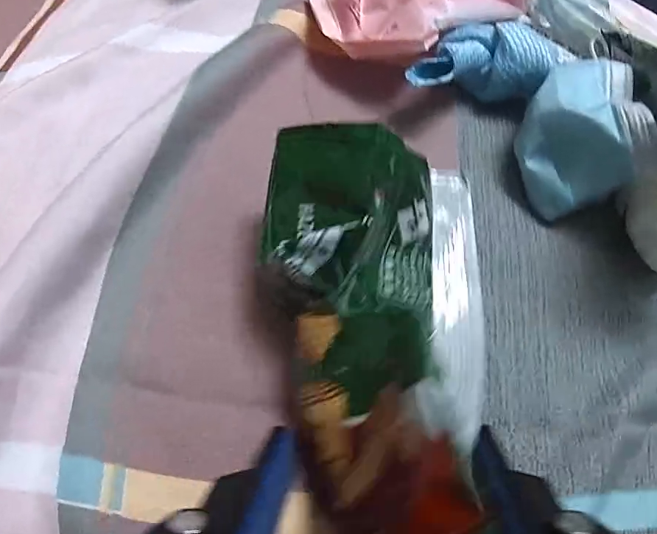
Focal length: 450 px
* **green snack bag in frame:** YES
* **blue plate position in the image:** can't see any blue plate
